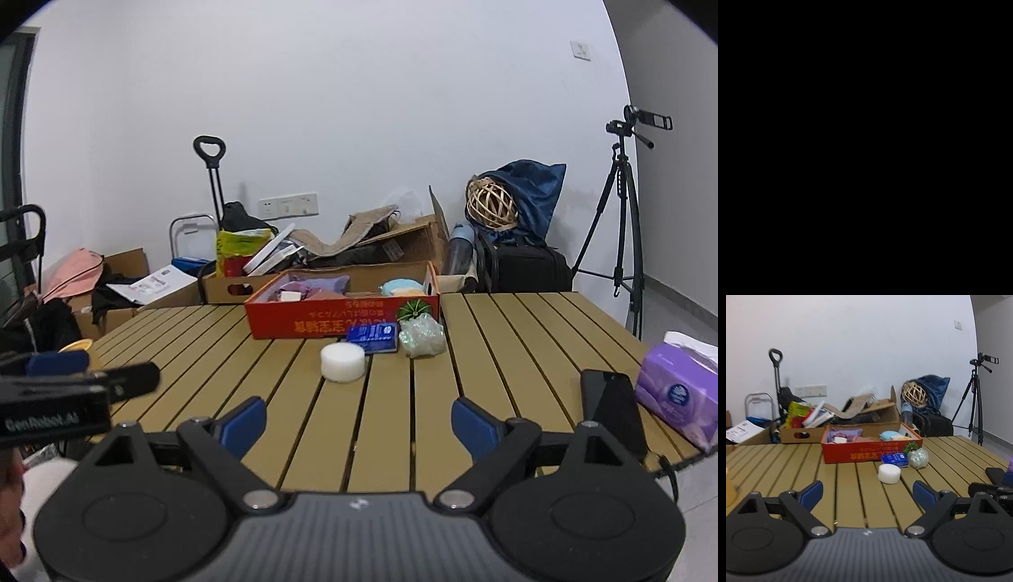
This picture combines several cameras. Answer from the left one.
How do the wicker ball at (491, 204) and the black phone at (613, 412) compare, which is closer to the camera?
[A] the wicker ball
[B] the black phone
B
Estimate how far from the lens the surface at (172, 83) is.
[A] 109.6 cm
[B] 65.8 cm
A
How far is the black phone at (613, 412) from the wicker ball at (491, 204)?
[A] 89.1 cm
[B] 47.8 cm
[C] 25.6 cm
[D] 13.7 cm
A
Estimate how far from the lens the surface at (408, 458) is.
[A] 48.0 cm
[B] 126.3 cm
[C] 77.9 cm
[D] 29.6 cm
D
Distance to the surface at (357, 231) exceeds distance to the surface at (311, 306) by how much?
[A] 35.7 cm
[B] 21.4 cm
A
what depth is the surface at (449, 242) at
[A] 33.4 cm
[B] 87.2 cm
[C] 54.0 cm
B
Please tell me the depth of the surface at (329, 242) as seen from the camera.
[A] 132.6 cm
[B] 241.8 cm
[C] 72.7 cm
A
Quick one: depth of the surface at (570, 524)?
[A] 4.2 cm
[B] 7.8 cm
A
